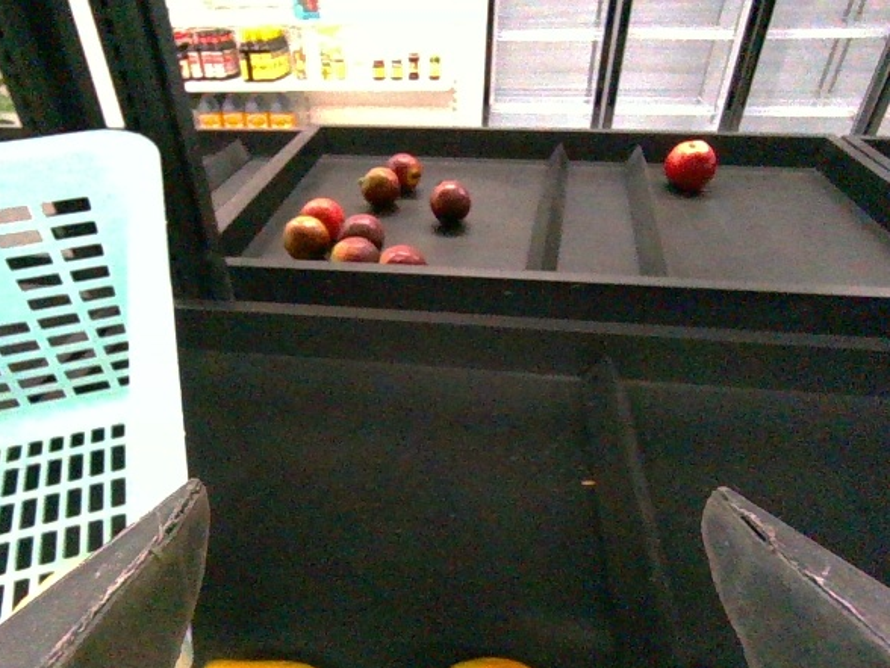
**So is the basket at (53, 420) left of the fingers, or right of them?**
left

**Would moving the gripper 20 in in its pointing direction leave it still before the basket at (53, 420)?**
Nope.

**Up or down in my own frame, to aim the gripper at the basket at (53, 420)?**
Down.

